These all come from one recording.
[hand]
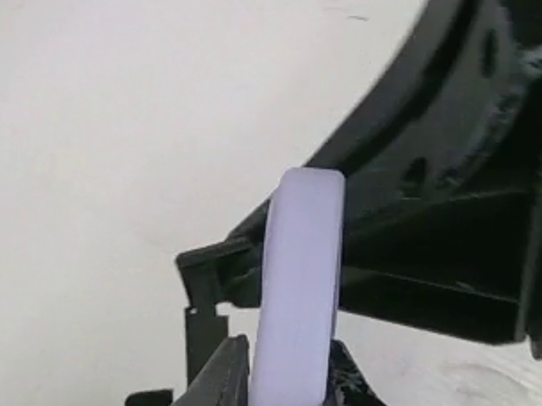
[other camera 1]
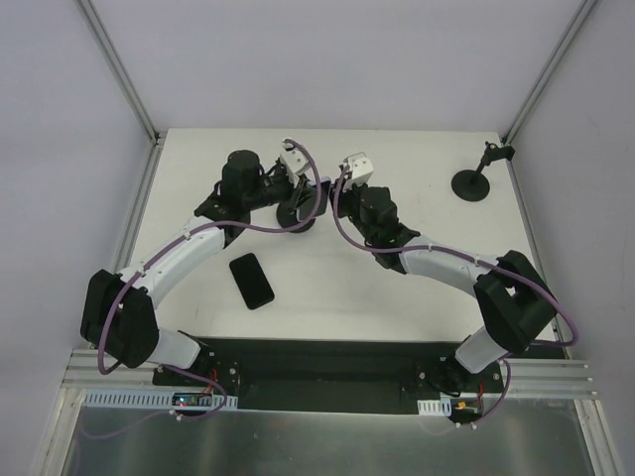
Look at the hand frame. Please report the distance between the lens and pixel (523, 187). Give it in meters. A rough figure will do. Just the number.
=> 0.13
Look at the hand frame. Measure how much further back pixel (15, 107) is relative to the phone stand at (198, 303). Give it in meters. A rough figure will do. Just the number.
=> 0.30
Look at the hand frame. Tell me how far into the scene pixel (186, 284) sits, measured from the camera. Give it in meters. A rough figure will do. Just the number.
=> 0.20
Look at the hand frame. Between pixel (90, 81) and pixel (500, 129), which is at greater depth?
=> pixel (90, 81)
